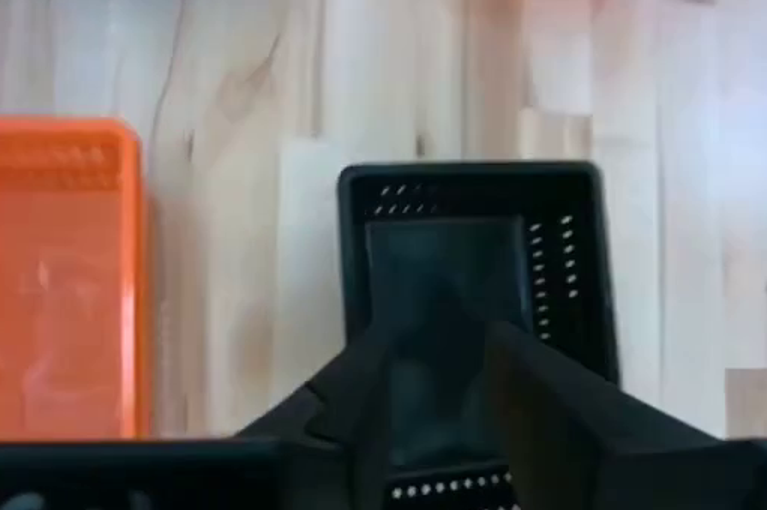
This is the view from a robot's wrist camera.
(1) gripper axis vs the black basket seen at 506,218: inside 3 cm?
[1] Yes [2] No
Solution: 2
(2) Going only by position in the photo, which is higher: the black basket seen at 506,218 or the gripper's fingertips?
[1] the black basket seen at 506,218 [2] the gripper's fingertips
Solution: 1
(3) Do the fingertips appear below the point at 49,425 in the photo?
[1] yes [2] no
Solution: 2
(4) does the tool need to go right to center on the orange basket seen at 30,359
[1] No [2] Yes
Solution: 1
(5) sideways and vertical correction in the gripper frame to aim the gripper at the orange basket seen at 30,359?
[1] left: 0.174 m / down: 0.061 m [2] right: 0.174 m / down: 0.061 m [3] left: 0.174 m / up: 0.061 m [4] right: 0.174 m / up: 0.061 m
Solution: 1
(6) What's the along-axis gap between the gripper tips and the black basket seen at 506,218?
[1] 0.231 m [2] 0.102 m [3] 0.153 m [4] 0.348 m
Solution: 3
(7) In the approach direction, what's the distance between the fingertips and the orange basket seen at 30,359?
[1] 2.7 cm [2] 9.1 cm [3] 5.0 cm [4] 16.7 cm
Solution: 2
